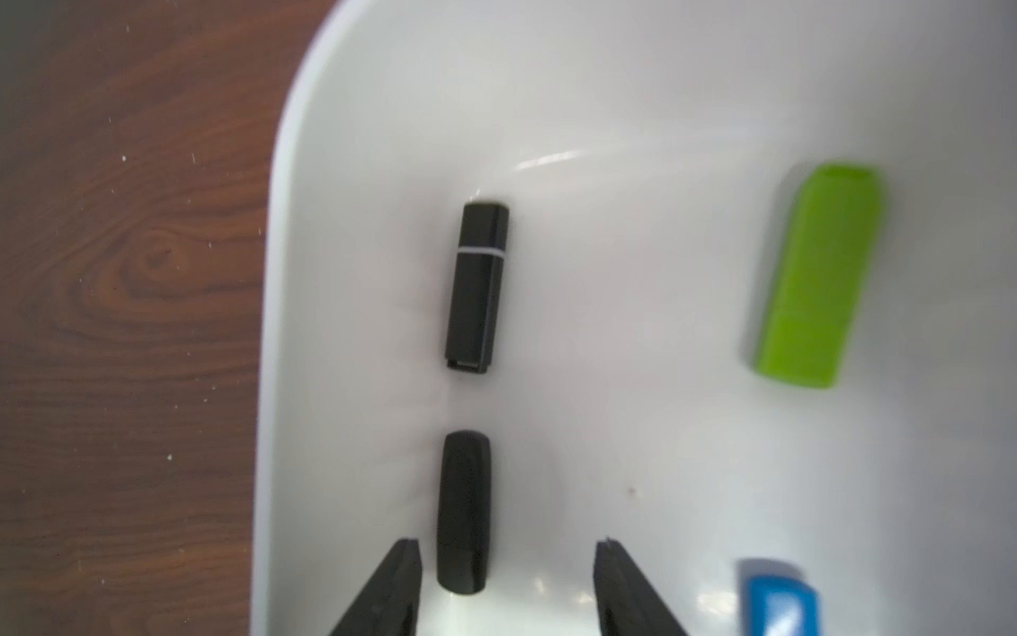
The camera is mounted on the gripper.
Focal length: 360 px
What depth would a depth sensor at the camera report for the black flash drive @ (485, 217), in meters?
About 0.13 m
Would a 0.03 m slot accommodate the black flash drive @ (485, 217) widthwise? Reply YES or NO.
YES
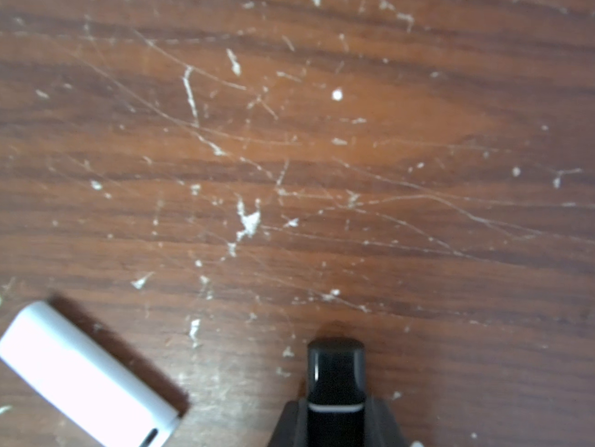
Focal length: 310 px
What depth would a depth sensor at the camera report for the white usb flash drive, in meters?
About 0.10 m
